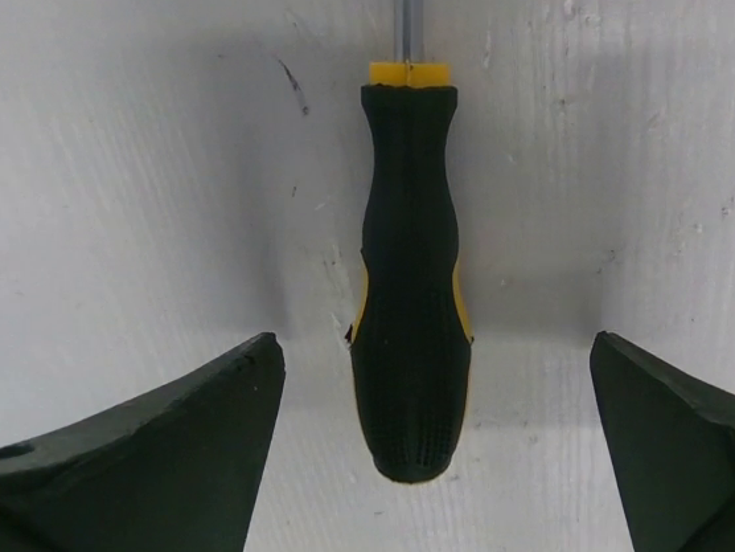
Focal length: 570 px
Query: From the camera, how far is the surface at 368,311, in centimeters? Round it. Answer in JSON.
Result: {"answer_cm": 13}
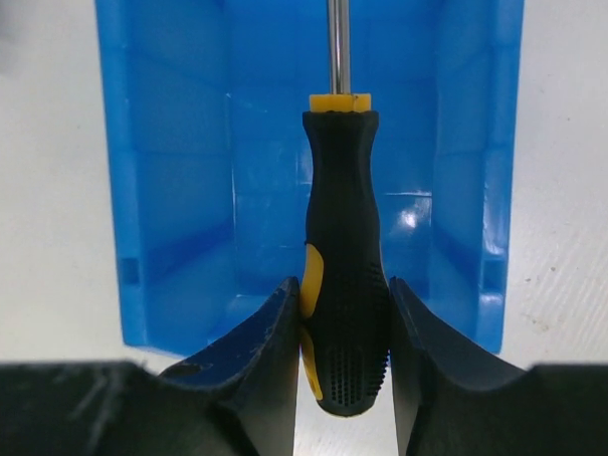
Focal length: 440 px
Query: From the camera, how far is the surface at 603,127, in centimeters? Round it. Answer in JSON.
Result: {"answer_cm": 24}
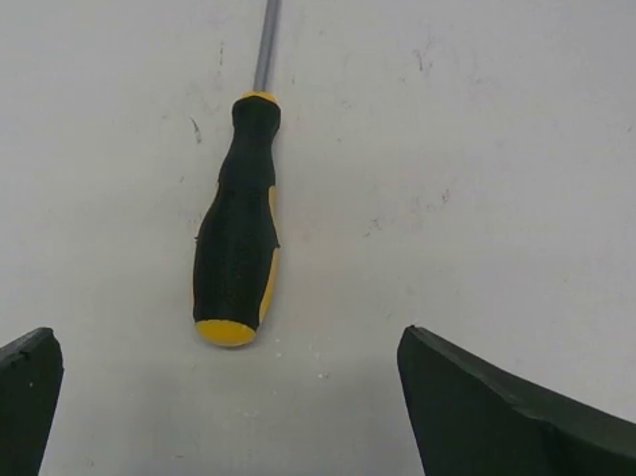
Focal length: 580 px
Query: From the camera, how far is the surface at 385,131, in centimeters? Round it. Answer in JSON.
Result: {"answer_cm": 25}
